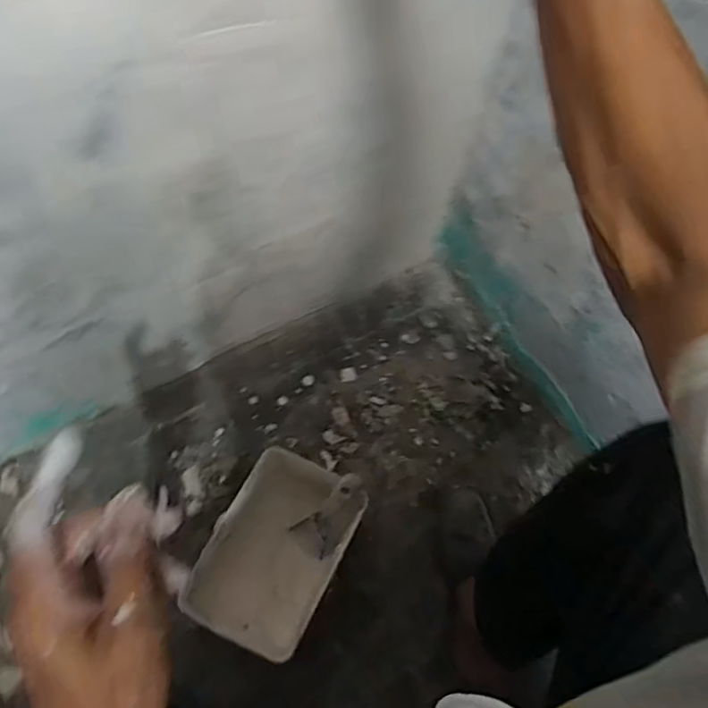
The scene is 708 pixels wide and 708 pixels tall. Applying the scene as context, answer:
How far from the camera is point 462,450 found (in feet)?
3.102

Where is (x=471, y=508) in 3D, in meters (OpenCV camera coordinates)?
(0.183, 0.240, 0.869)

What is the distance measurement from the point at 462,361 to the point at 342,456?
286 millimetres

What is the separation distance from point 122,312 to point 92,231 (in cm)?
15.8

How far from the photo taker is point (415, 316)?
3.432 feet

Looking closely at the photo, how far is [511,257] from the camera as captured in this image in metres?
0.891

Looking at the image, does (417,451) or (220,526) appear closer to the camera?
(220,526)

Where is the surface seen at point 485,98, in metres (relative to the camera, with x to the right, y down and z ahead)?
(0.181, -0.350, 0.765)

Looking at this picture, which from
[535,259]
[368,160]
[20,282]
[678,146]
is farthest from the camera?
[535,259]

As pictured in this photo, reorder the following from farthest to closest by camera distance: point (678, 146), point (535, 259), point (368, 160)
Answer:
1. point (535, 259)
2. point (368, 160)
3. point (678, 146)

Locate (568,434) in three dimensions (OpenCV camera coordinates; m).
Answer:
(0.365, 0.137, 0.946)

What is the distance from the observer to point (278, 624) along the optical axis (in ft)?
2.586

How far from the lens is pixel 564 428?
37.51 inches

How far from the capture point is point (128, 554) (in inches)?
11.71

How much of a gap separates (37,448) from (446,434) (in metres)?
0.665

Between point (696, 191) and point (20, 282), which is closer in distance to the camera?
point (696, 191)

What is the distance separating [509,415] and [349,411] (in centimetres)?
29.2

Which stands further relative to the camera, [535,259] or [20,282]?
[535,259]

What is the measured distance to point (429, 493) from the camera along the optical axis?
2.907 ft

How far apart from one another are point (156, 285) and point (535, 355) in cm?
61.1

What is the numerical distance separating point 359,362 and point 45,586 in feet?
2.486

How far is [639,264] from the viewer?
0.337 meters

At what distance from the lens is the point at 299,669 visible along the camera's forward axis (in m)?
0.790
